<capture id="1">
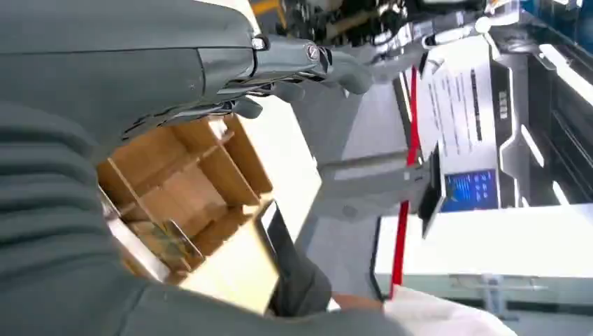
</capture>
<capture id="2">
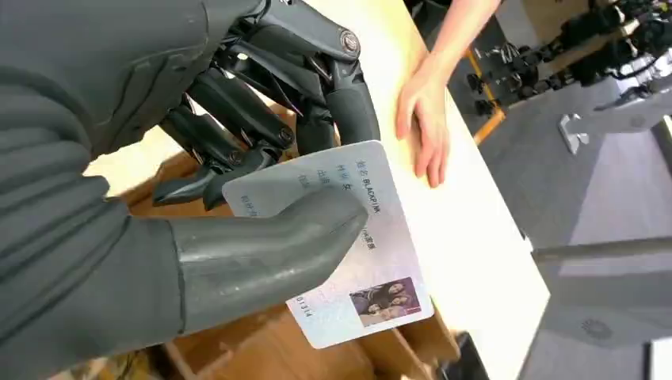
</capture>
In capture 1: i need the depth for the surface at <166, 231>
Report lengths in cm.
I'd say 28.7 cm.

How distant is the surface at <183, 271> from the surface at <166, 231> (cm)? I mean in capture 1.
Around 4.9 cm, point to point.

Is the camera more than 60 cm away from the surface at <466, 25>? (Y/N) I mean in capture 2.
N

